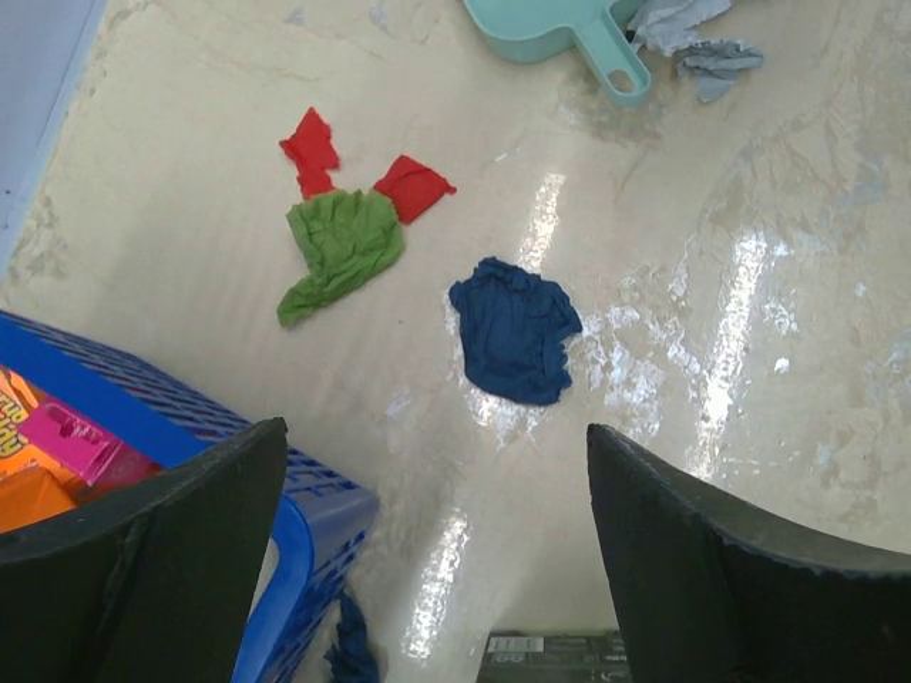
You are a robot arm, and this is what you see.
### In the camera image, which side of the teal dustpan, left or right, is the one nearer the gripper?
left

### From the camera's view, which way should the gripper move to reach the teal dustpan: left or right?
right

